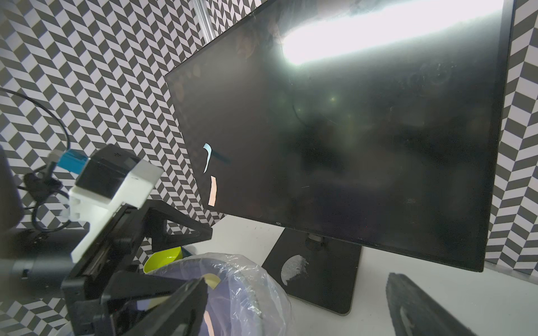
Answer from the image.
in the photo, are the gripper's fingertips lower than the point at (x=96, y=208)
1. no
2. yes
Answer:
2.
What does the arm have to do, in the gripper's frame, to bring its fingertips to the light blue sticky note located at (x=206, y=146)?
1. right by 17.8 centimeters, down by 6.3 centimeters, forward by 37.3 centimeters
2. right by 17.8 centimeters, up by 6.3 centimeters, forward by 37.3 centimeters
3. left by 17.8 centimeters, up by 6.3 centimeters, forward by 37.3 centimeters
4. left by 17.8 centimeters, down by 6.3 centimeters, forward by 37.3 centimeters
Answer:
4.
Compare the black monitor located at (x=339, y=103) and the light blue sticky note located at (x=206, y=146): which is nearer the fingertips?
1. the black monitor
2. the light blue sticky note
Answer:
1.
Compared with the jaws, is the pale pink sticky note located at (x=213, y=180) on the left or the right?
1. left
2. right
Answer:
1.
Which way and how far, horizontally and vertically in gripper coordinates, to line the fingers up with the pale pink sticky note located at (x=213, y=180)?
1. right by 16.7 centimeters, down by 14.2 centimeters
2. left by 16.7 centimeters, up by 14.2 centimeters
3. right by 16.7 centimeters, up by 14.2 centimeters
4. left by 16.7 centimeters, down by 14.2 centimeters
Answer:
4.
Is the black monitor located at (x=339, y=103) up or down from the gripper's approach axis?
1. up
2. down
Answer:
1.
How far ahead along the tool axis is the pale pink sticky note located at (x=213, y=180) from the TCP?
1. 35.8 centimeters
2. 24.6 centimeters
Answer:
1.
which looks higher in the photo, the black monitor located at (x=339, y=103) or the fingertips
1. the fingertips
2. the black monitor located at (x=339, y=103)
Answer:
2.
